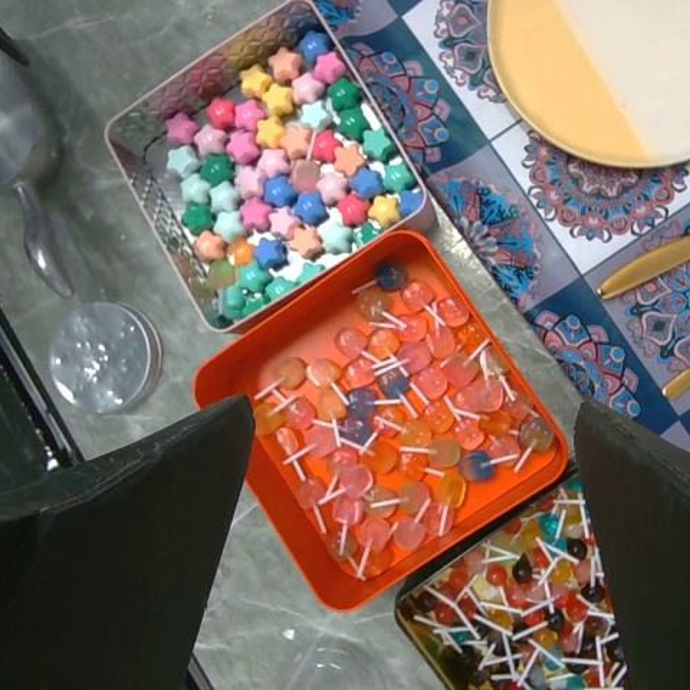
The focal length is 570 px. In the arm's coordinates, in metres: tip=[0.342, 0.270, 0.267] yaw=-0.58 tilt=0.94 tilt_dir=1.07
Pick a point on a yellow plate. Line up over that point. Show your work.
Yellow plate: at (627, 82)
Where the gripper would land: (464, 389)
Error right in the image: about 0.113 m
Error up in the image: about 0.210 m
Image right, in the arm's axes = (cos(yaw), sin(yaw)) = (cos(-0.58), sin(-0.58)) = (0.836, -0.548)
Image up, in the arm's axes = (-sin(yaw), cos(yaw)) = (0.548, 0.836)
Move = error right * image right + error up * image up = 0.113 * (0.836, -0.548) + 0.210 * (0.548, 0.836) = (0.210, 0.114) m
Goal = tip + move = (0.342, 0.270) + (0.210, 0.114) = (0.552, 0.384) m
Distance to move = sqrt(0.210^2 + 0.114^2) = 0.239 m
Lined up before moving (within 0.02 m)? 0.239 >= 0.02, so no
